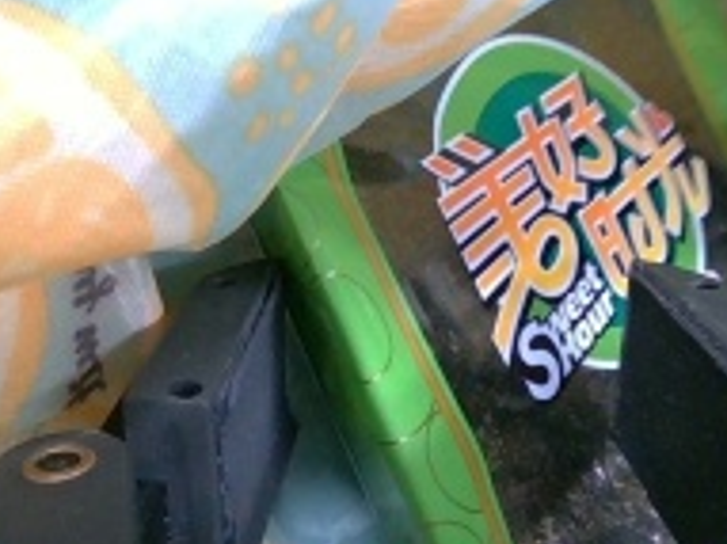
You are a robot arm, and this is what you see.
Q: depth of the spot at [226, 378]
[inches]
A: 2.7
Q: Q: distance between the spot at [39, 340] and the spot at [173, 325] in inches?
A: 0.5
Q: Looking at this photo, what's the depth of the spot at [39, 340] in inches?
A: 3.1
